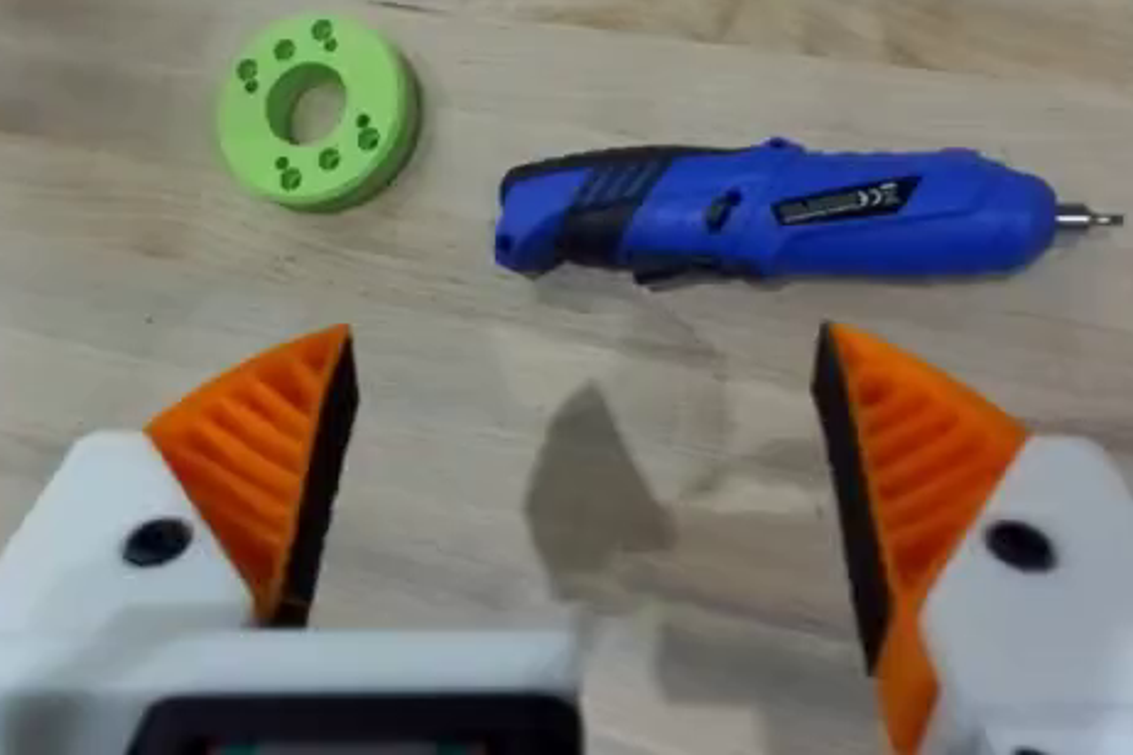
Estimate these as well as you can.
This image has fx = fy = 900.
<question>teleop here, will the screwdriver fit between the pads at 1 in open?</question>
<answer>No</answer>
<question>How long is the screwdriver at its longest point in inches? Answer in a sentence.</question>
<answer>The estimate for the length of the screwdriver is 7.8 in.</answer>
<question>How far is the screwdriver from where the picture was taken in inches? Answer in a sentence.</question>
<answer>Along the camera's viewing axis, the screwdriver is 12.6 in out.</answer>
